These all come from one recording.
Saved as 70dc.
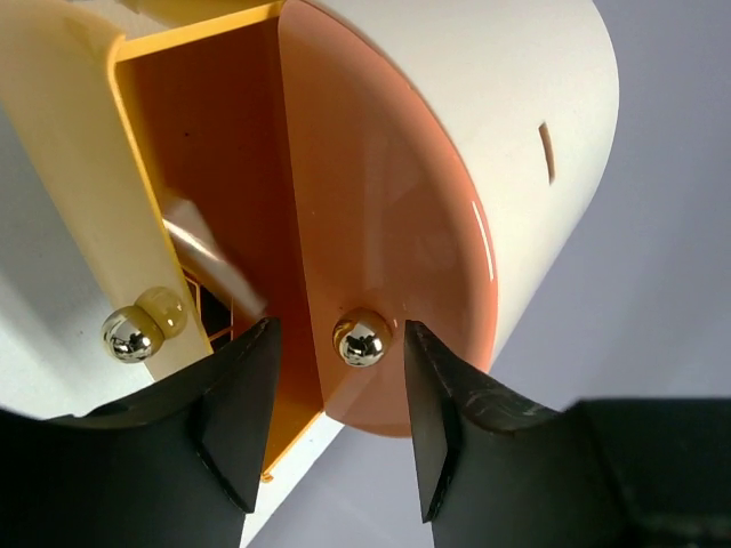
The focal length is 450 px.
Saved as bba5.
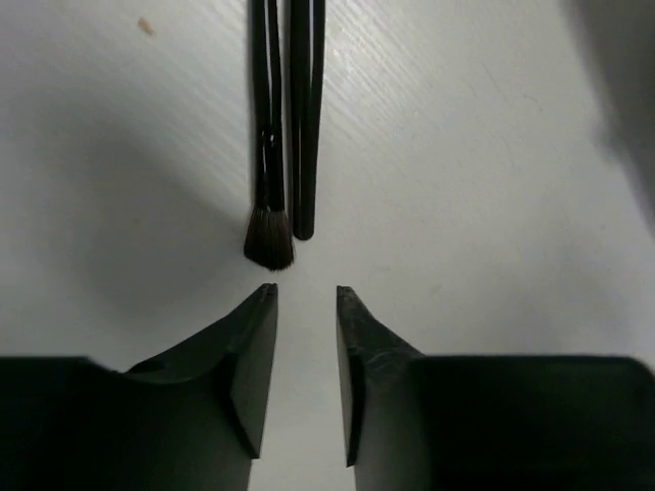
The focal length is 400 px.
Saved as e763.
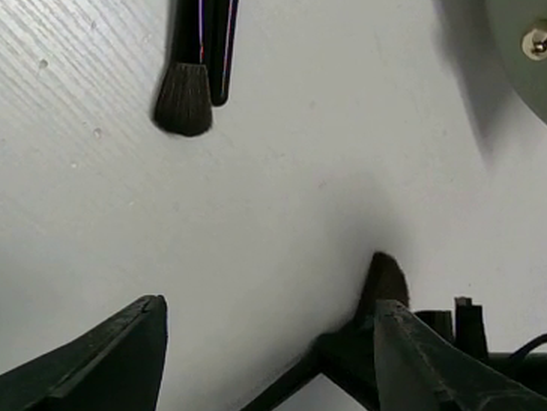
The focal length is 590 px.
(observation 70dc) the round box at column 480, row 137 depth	13 cm
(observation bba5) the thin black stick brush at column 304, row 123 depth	17 cm
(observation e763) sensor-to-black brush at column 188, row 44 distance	26 cm
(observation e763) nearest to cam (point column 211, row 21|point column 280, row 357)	Point column 211, row 21
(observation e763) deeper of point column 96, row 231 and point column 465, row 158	Point column 465, row 158
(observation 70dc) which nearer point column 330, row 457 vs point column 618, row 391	Point column 618, row 391
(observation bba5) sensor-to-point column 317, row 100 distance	17 cm
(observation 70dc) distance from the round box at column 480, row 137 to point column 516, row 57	5 cm
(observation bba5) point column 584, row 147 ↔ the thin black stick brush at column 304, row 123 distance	17 cm
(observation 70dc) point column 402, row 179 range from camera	13 cm
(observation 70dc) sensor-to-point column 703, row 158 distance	35 cm
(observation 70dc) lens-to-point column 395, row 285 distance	16 cm
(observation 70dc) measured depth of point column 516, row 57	15 cm
